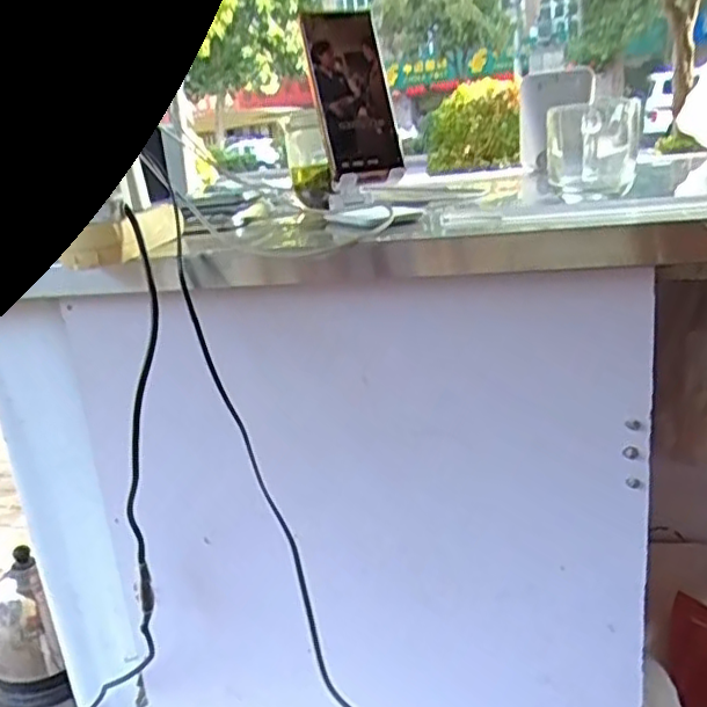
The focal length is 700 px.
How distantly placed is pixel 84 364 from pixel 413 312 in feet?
1.013

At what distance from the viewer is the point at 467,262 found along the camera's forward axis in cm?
50.0

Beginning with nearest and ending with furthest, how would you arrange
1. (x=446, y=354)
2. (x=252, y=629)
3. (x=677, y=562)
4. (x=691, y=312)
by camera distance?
(x=446, y=354), (x=252, y=629), (x=691, y=312), (x=677, y=562)

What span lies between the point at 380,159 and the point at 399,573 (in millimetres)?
375

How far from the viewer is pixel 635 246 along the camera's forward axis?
0.476 metres

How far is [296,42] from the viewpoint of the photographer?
0.675 meters

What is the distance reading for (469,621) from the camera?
639 mm

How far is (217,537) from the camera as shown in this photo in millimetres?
672

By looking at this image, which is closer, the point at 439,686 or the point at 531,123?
the point at 439,686

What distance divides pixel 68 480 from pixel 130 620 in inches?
6.61

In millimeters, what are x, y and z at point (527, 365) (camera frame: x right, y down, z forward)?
(134, 9, 536)

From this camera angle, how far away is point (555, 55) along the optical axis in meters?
1.154

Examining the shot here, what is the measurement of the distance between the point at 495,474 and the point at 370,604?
17.9 centimetres

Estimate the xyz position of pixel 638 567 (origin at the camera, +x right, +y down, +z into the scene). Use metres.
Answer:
(0.238, 0.179, 0.587)

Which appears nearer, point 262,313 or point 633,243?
point 633,243

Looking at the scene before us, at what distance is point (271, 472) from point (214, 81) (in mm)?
434

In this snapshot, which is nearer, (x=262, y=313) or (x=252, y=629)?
(x=262, y=313)

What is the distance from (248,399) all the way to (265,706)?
0.347 meters

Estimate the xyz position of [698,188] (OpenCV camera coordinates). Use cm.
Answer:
(40.5, -19.4, 82.6)

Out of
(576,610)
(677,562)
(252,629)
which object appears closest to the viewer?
(576,610)

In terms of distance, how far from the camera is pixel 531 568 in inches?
24.14

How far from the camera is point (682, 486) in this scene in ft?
3.879

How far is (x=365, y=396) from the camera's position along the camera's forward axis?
23.34 inches
